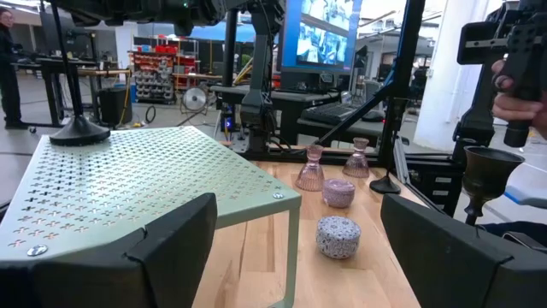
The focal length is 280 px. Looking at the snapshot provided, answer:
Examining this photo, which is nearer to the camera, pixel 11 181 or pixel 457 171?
pixel 457 171

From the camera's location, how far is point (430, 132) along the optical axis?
330.4 centimetres

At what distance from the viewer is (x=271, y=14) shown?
0.639m

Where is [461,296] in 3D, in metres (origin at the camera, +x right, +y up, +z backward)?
(0.046, -0.035, -0.068)

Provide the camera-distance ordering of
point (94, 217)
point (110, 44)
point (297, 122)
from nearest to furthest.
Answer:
point (94, 217)
point (297, 122)
point (110, 44)

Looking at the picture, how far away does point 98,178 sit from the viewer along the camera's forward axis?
8.71 inches

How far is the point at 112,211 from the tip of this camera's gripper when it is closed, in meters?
0.140

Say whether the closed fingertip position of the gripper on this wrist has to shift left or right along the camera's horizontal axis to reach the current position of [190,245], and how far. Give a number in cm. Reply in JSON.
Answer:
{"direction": "left", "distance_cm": 3.5}

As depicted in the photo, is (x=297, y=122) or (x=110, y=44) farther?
(x=110, y=44)

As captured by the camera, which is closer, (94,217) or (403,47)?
(94,217)

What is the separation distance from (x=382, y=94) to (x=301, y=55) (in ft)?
1.475

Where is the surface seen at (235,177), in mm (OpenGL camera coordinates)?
(-36, -19, -246)

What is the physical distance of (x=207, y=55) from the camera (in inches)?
160.61

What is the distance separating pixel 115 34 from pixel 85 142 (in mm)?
4511

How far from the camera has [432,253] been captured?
0.078 metres

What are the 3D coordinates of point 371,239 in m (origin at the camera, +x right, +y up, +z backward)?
(0.149, -0.130, -0.430)

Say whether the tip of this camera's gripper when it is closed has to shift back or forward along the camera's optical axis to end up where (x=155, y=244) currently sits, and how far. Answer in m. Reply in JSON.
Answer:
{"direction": "back", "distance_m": 0.044}

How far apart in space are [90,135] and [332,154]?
0.624 meters

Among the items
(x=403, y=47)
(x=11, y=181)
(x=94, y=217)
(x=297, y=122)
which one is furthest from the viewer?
(x=11, y=181)

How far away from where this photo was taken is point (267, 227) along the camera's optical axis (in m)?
0.431

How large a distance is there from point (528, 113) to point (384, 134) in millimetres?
440

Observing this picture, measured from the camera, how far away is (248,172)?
0.850ft

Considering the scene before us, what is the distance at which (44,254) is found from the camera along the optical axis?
144mm

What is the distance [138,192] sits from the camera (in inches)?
8.14

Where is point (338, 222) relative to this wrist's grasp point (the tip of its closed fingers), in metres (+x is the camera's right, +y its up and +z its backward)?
(0.080, -0.075, -0.287)

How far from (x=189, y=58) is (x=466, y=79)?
11.751 ft

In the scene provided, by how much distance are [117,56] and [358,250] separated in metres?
4.580
